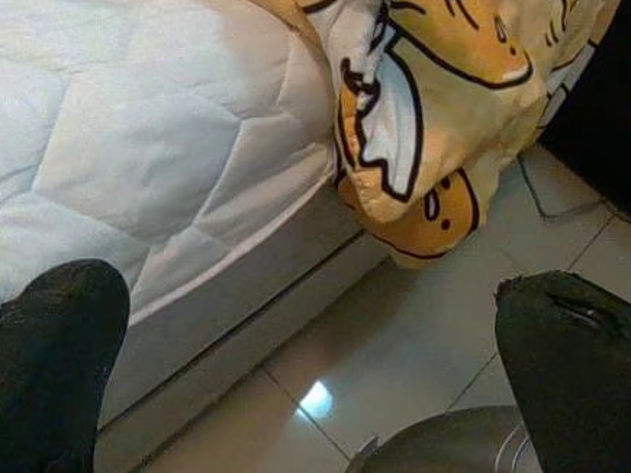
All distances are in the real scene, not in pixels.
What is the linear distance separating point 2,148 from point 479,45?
349 mm

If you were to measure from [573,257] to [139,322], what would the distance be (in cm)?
96.7

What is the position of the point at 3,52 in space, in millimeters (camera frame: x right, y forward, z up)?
(-190, 346, 112)

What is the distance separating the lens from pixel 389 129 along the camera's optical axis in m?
0.417

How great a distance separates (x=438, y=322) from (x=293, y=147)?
633mm

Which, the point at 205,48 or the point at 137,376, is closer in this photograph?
the point at 205,48

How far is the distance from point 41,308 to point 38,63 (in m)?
0.325

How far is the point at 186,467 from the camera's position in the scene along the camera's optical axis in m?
0.795

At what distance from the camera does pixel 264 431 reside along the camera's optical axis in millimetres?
843

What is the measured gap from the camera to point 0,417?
5.9 cm

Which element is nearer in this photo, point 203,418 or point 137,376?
point 137,376

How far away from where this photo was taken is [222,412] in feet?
2.763

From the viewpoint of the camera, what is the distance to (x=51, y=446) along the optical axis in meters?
0.069

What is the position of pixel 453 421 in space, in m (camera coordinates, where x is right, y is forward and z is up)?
(0.109, 0.478, -0.148)

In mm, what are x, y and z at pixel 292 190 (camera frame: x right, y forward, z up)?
(-18, 451, 34)

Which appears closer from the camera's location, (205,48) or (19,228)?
(19,228)

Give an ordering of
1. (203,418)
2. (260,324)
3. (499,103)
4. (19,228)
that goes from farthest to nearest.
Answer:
(203,418) → (260,324) → (499,103) → (19,228)

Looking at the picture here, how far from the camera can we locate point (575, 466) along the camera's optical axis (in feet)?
0.270

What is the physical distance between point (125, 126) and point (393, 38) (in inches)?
7.93

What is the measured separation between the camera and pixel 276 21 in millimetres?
438

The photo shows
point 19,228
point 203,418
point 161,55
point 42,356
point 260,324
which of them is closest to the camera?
point 42,356

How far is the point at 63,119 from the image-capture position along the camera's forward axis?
1.115 ft

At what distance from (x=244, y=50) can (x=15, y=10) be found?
0.152m
